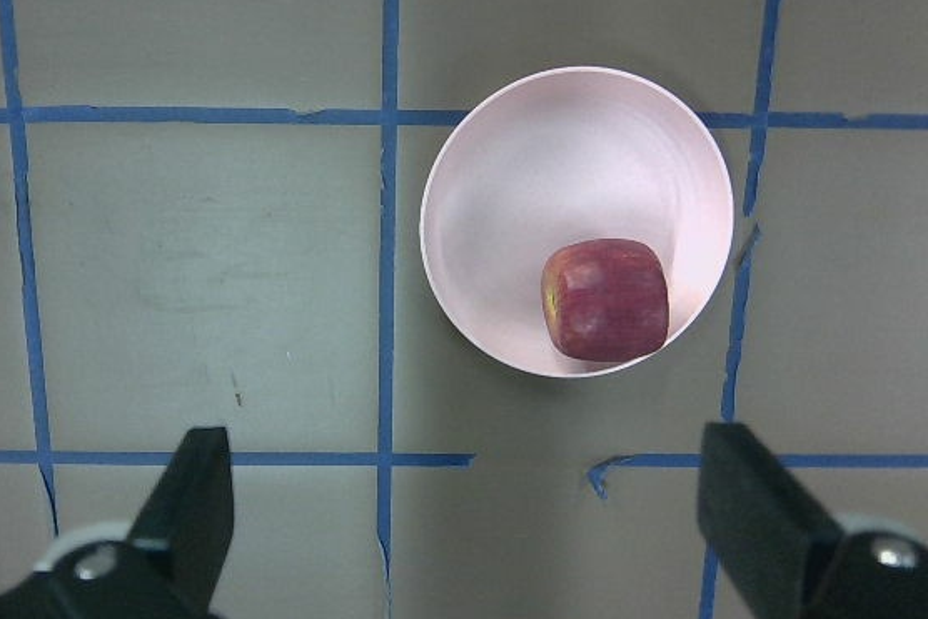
1. If the jaws kept going straight ahead, would they pass within 4.7cm of the small deep pink bowl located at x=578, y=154? Return a boolean.
False
2. Along the approach axis only, how far from the fingertips to the small deep pink bowl? (in centimetres) Tell me briefly.
35.6cm forward.
